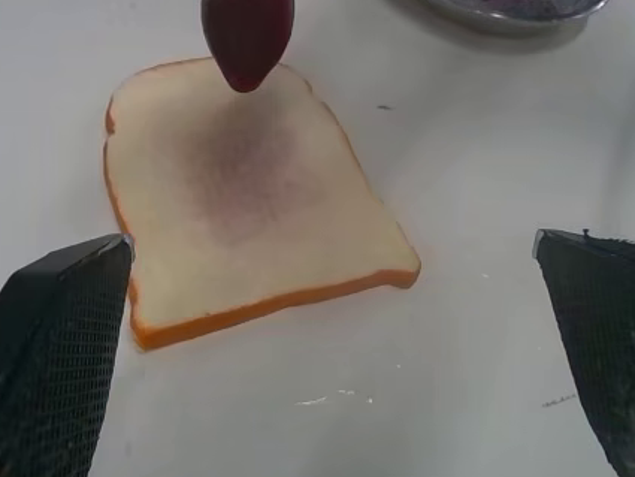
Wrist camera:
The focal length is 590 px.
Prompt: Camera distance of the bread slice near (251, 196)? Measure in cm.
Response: Around 23.4 cm.

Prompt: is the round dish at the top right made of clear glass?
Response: No, it looks like shiny metal.

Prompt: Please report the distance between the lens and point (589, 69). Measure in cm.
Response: Around 33.5 cm.

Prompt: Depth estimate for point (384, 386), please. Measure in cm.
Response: Around 21.1 cm.

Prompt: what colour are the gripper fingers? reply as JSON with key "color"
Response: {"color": "black"}

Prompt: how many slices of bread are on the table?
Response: There is one slice of bread.

